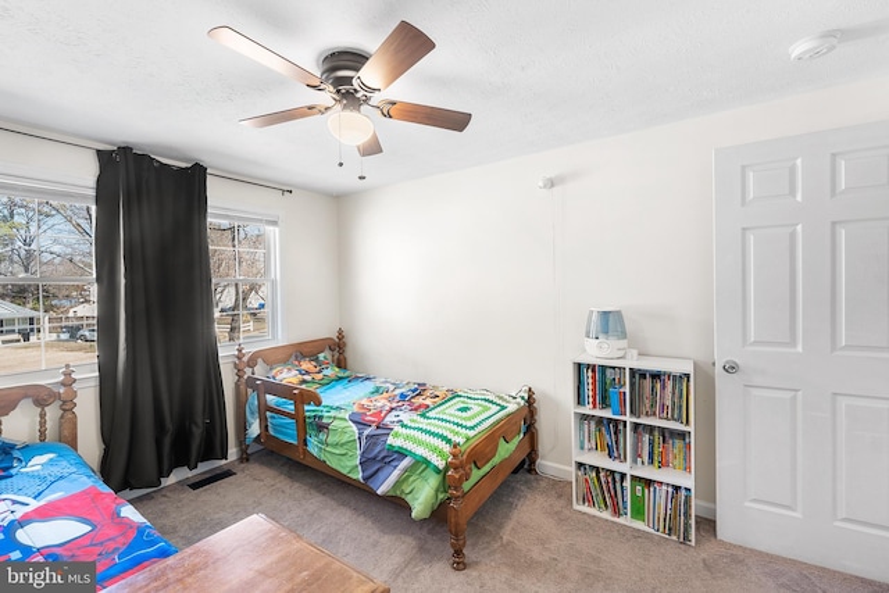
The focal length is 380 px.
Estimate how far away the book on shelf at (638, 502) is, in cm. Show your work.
Edge pixels: (637, 477), (638, 521)
Real size ≈ 25.4 cm
Size in the image = √((638 − 637)² + (521 − 477)²) = 44 px
Distance = focal length × real size / size in the image = 380 × 25.4 / 44 = 219.4 cm
